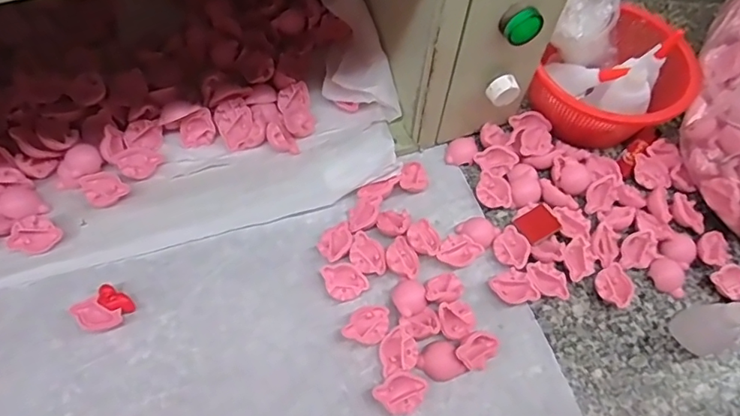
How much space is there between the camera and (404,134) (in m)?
0.48

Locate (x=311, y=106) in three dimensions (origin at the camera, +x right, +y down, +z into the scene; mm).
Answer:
(-54, -93, 474)

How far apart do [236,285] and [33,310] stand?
0.15 m

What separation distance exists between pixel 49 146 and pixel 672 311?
522 mm

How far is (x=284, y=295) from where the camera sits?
1.354 feet

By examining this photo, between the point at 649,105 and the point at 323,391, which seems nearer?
the point at 323,391

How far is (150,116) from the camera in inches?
17.20

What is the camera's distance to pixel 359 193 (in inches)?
17.82

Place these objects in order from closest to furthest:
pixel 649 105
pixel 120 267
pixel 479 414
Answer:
pixel 479 414, pixel 120 267, pixel 649 105

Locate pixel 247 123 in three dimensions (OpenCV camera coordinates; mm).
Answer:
(-107, -74, 453)

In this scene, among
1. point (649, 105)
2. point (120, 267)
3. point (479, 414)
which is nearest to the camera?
point (479, 414)

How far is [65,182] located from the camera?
16.88 inches

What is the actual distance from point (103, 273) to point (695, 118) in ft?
1.68

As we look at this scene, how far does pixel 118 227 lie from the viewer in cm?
41.6

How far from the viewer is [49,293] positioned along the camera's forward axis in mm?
403

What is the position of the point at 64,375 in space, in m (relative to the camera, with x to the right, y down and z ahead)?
(-0.218, 0.119, 0.370)

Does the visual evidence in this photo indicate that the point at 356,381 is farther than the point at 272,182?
No

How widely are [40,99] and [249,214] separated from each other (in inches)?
7.76

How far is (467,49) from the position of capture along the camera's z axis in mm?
389

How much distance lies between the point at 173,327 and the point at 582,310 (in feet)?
1.06

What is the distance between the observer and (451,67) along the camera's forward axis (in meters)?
0.40

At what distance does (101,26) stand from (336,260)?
1.088ft
